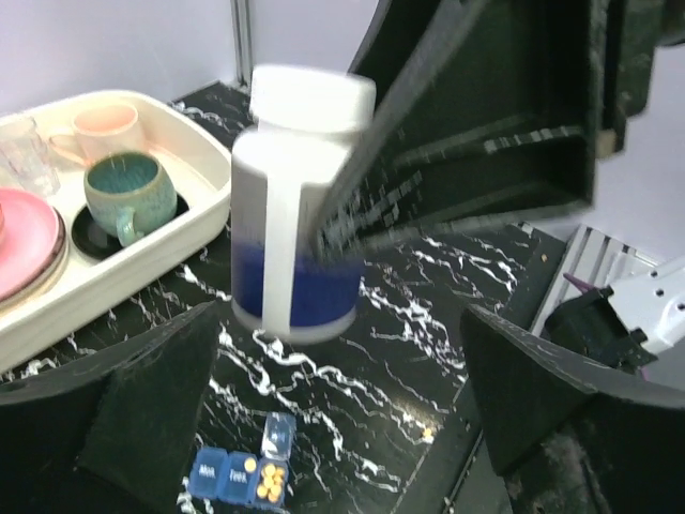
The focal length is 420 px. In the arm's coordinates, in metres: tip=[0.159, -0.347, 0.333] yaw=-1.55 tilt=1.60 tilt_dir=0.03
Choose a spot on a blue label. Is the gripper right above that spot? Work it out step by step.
Blue label: pixel (324, 289)
Where the gripper would land: (338, 315)
Offset right in the picture ≈ -0.006 m
Offset up in the picture ≈ 0.003 m
Picture right, in the arm's axes = (cos(yaw), sin(yaw)) = (cos(-1.55), sin(-1.55)) = (0.021, -1.000)
Picture up, in the arm's axes = (-sin(yaw), cos(yaw)) = (1.000, 0.021)
Move = offset right × picture right + offset up × picture up = -0.006 × (0.021, -1.000) + 0.003 × (1.000, 0.021) = (0.003, 0.006) m
Target = tip + move = (0.159, -0.347) + (0.003, 0.006) = (0.162, -0.341) m
Length of the move = √(0.003² + 0.006²) = 0.007 m
Lined up (within 0.02 m)? 0.007 < 0.02, so yes
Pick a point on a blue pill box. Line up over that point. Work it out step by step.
Blue pill box: pixel (282, 425)
Where the gripper would land: (338, 315)
Offset right in the picture ≈ -0.031 m
Offset up in the picture ≈ 0.065 m, ignoring height (the point only appears below the landing spot because of the viewpoint)
Picture right, in the arm's axes = (cos(yaw), sin(yaw)) = (cos(-1.55), sin(-1.55)) = (0.021, -1.000)
Picture up, in the arm's axes = (-sin(yaw), cos(yaw)) = (1.000, 0.021)
Move = offset right × picture right + offset up × picture up = -0.031 × (0.021, -1.000) + 0.065 × (1.000, 0.021) = (0.064, 0.032) m
Target = tip + move = (0.159, -0.347) + (0.064, 0.032) = (0.223, -0.315) m
Length of the move = √(0.064² + 0.032²) = 0.072 m
Lined up already (within 0.02 m)? 0.072 ≥ 0.02, so no
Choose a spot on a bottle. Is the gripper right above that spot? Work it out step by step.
Bottle: pixel (313, 112)
Where the gripper would land: (338, 315)
Offset right in the picture ≈ -0.013 m
Offset up in the picture ≈ 0.026 m
Picture right, in the arm's axes = (cos(yaw), sin(yaw)) = (cos(-1.55), sin(-1.55)) = (0.021, -1.000)
Picture up, in the arm's axes = (-sin(yaw), cos(yaw)) = (1.000, 0.021)
Move = offset right × picture right + offset up × picture up = -0.013 × (0.021, -1.000) + 0.026 × (1.000, 0.021) = (0.026, 0.014) m
Target = tip + move = (0.159, -0.347) + (0.026, 0.014) = (0.185, -0.333) m
Length of the move = √(0.026² + 0.014²) = 0.030 m
Lined up (within 0.02 m)? 0.030 ≥ 0.02, so no
